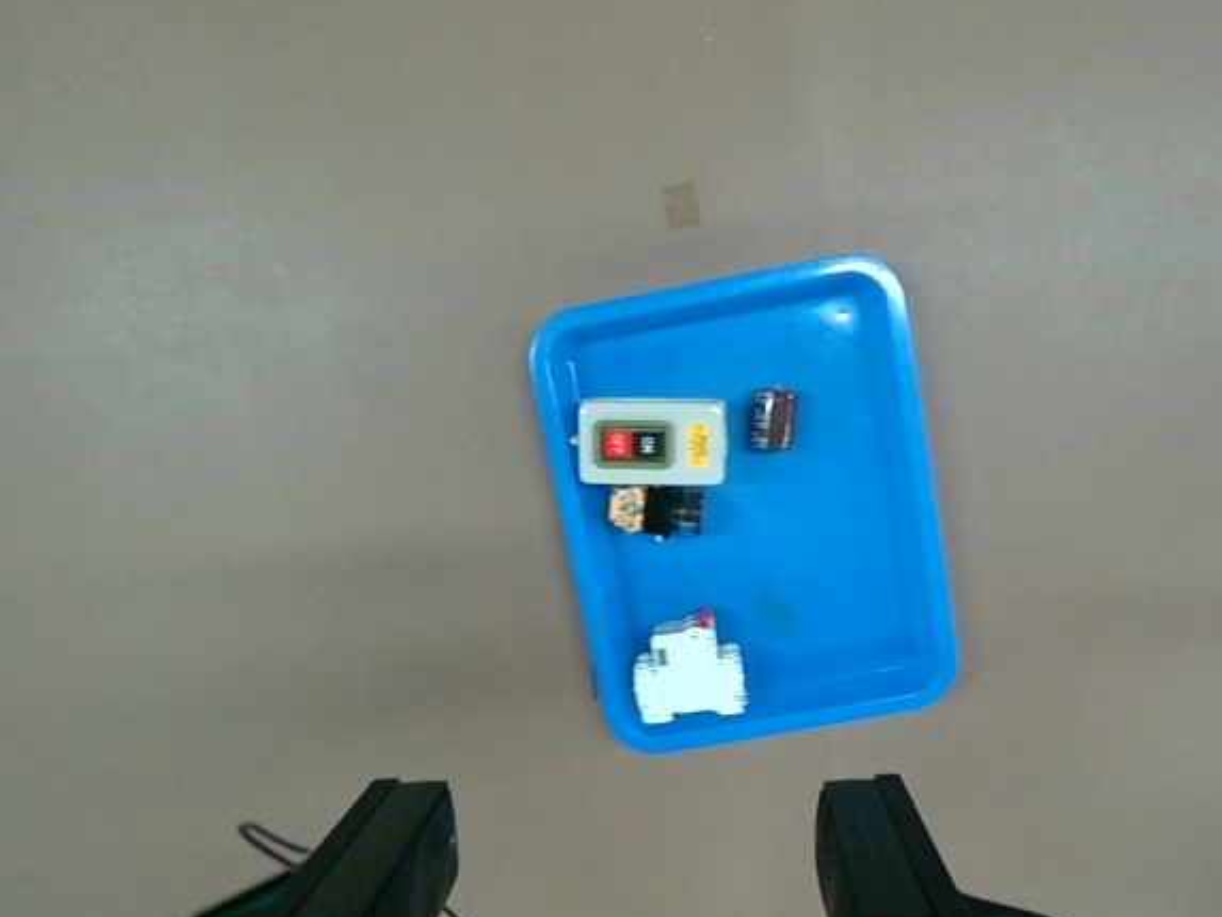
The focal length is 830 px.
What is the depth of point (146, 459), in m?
0.623
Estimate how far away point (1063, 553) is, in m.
0.616
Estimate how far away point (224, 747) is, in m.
0.660
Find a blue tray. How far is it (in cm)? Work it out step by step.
Position in the image: (817, 570)
Endpoints: (709, 283), (787, 730)
Size in pixels = sqrt((787 - 709)^2 + (730 - 283)^2) = 454 px
True size: about 32.7 cm
Distance from the camera = focal length * true size / size in pixels = 830 * 32.7 / 454 = 59.8 cm
